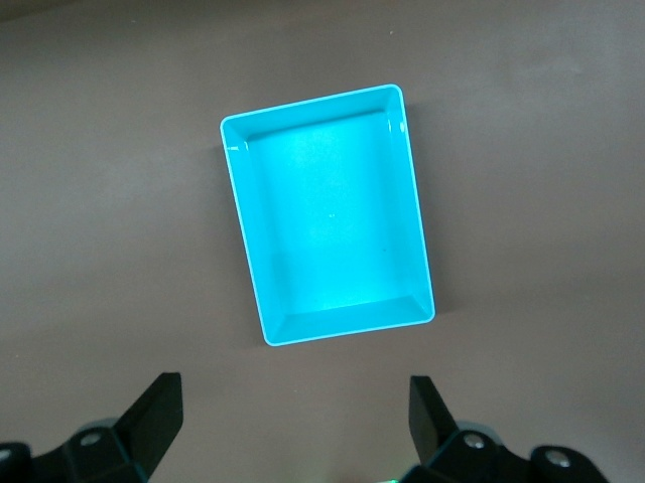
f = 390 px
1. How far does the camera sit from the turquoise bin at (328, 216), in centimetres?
It's roughly 60.8 cm from the lens.
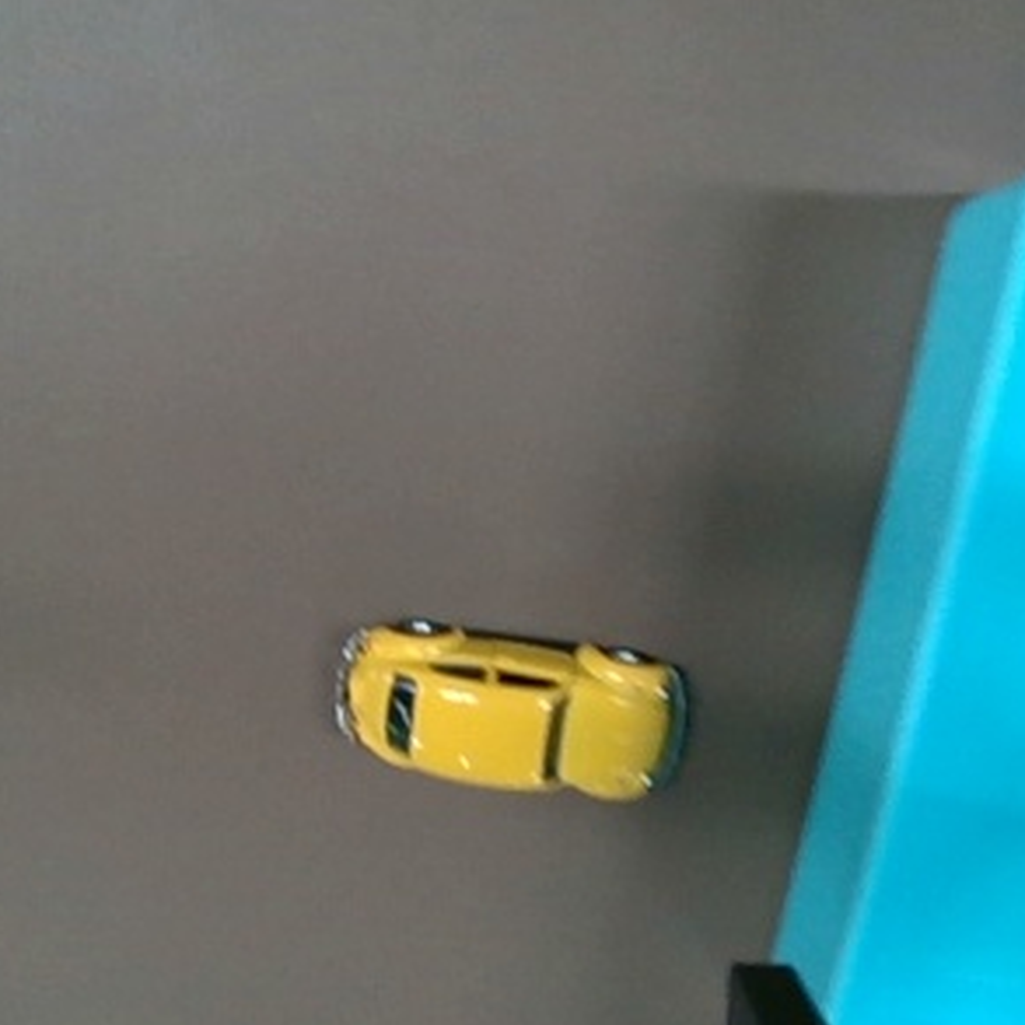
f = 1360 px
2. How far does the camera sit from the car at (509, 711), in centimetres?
It's roughly 42.3 cm from the lens.
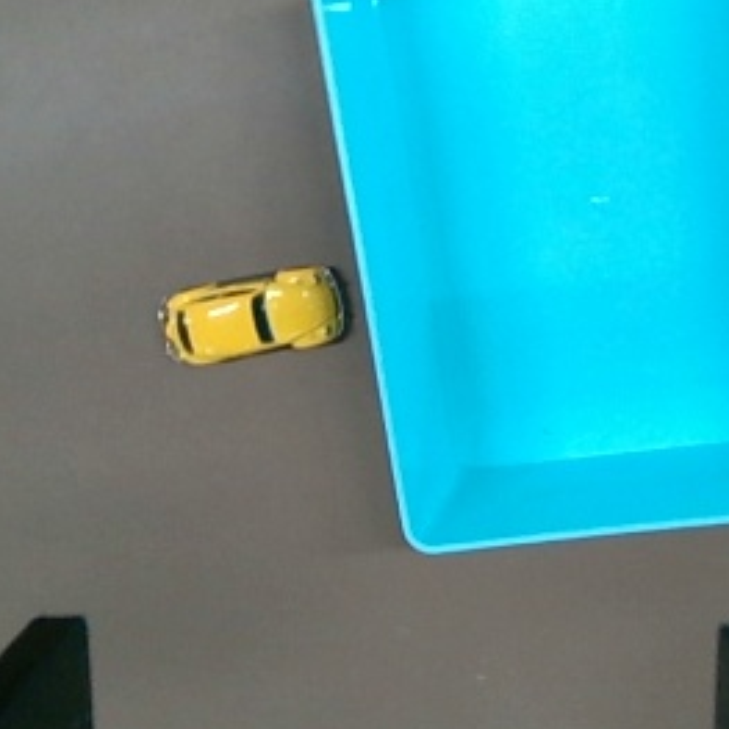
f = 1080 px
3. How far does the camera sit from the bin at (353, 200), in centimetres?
It's roughly 53.5 cm from the lens.
